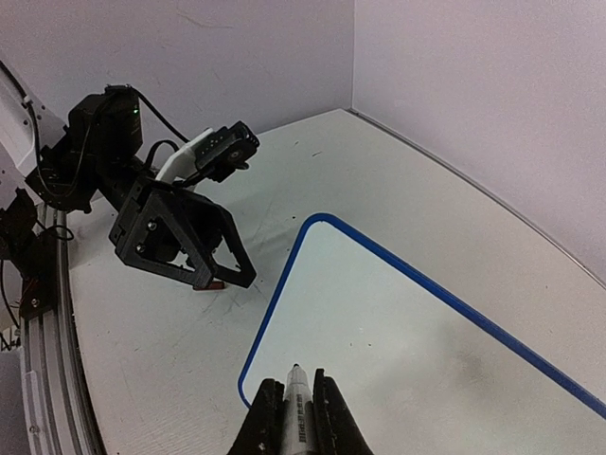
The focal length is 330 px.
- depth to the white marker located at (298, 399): 3in
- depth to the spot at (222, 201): 22in
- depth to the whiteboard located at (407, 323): 7in
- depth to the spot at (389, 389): 8in
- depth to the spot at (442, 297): 7in
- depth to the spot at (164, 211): 9in
